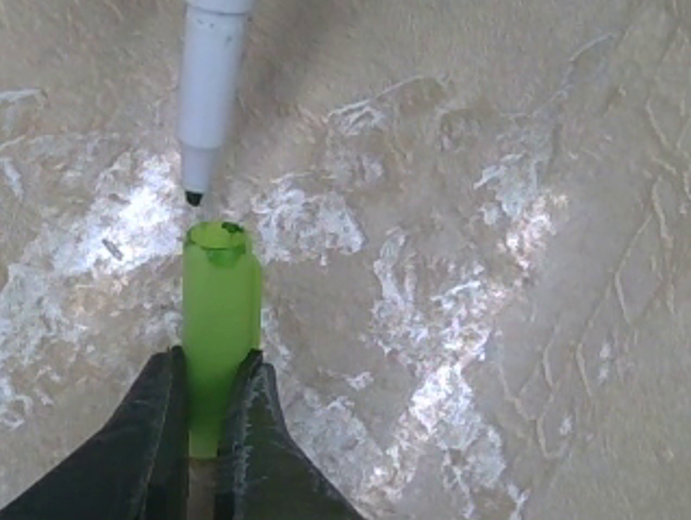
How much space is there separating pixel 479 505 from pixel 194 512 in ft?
0.18

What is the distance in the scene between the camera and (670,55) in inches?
7.13

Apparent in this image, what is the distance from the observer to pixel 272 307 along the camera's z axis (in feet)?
0.53

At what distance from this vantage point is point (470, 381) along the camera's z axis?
166 millimetres

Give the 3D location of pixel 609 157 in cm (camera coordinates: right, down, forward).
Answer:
(5.3, -2.1, 17.6)

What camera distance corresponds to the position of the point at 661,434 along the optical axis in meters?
0.17

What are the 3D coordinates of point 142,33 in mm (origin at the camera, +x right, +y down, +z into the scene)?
(-40, -44, 162)

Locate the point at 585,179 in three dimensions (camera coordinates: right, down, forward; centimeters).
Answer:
(4.7, -1.6, 17.5)

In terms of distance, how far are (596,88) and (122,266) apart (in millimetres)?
102

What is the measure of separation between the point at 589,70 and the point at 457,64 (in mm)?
28

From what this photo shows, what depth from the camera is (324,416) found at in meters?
0.16

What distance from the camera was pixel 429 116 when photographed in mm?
170

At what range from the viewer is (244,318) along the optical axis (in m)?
0.14

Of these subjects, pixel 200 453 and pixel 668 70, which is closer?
pixel 200 453

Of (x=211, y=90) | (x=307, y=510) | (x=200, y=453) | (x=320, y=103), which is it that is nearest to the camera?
(x=307, y=510)

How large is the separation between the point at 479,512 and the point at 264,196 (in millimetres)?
72

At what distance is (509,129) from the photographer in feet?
0.57

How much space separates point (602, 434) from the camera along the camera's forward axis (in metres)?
0.17

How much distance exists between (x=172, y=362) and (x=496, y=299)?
0.07 metres

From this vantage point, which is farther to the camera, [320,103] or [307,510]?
[320,103]

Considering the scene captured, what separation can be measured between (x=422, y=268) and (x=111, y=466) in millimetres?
83

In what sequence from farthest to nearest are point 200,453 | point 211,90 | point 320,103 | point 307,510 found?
point 320,103 → point 200,453 → point 211,90 → point 307,510

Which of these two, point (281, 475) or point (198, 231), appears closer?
point (281, 475)
